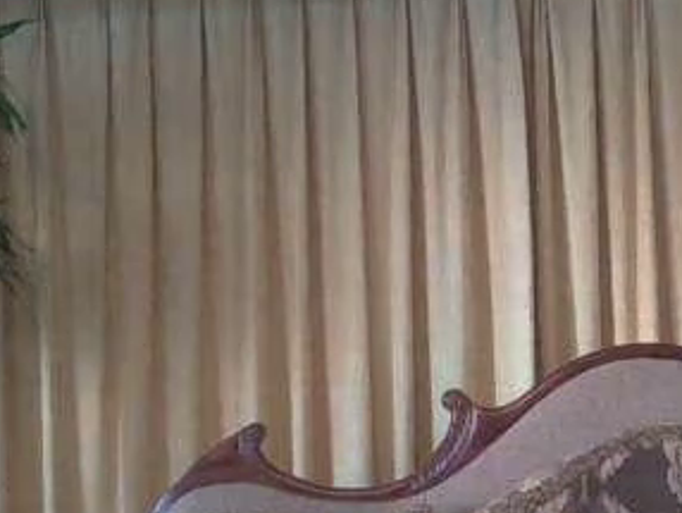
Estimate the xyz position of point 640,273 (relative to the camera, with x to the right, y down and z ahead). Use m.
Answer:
(0.992, 0.053, 3.029)

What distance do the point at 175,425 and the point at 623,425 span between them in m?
1.546

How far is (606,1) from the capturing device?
10.386ft

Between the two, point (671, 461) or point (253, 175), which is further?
point (253, 175)

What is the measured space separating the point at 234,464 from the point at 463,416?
0.649m

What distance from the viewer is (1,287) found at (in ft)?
10.949

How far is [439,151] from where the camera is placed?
10.345 ft

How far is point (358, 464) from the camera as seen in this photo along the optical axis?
3.059 m

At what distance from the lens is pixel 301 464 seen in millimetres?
3076

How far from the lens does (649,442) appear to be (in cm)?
217.4

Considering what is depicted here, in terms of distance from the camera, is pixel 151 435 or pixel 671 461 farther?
pixel 151 435

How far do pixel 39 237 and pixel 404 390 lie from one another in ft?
4.458

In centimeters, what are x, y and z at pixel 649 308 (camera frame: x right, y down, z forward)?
(102.2, 17.0, 300.8)

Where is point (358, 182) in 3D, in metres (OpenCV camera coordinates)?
(0.066, -0.242, 3.188)

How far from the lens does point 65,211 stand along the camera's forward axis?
10.947 ft

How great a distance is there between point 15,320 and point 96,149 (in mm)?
651

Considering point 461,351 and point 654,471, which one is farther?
point 461,351

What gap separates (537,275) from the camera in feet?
10.029

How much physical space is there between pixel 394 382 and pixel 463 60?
109.9 centimetres

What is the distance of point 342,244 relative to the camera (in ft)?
10.393

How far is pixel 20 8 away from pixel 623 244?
2.219 metres
